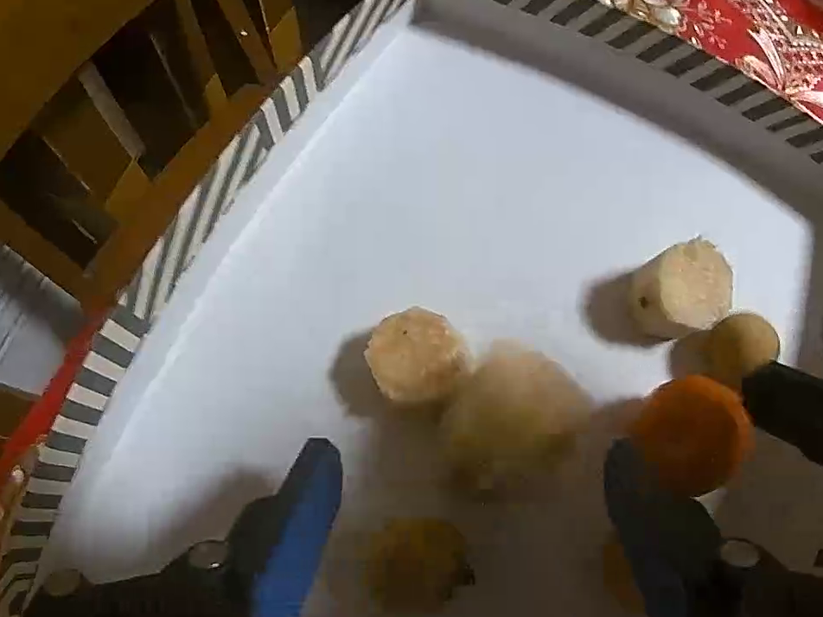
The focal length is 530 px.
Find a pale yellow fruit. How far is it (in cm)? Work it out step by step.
Pixel: (418, 358)
Endpoints: (397, 313), (438, 401)
Apparent size = √((438 − 397)² + (401 − 313)²) = 97 px
True size ≈ 2.8 cm
Distance = focal length × true size / apparent size = 530 × 2.8 / 97 = 15.3 cm
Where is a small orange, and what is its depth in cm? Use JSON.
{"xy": [692, 432], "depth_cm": 13.6}
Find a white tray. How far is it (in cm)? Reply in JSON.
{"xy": [490, 163], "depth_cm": 18.8}
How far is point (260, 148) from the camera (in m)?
0.154
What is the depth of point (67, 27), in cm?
31.2
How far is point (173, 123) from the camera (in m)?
0.626
